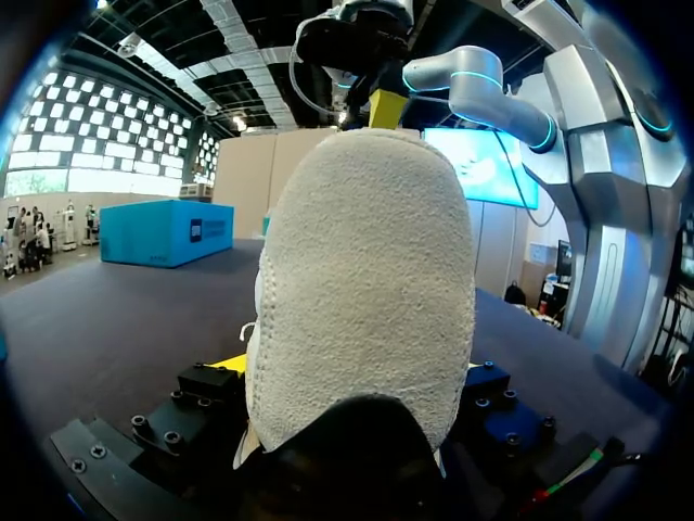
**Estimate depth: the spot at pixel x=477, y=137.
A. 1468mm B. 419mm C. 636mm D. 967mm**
A

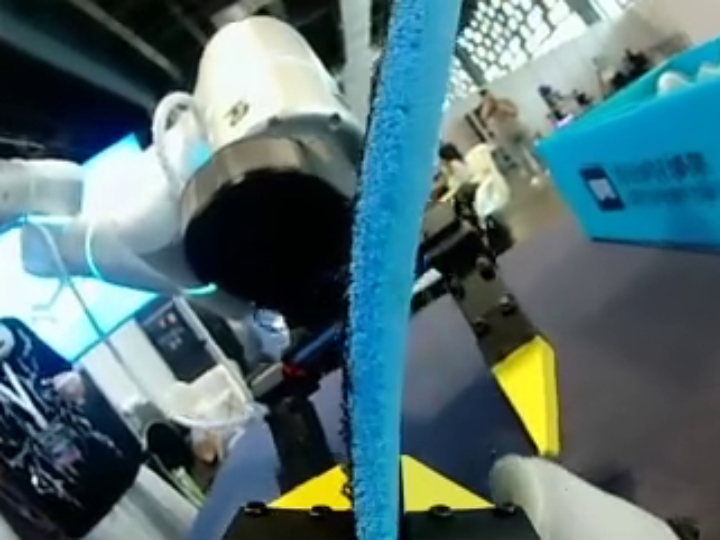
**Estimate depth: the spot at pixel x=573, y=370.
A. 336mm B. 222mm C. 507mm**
A

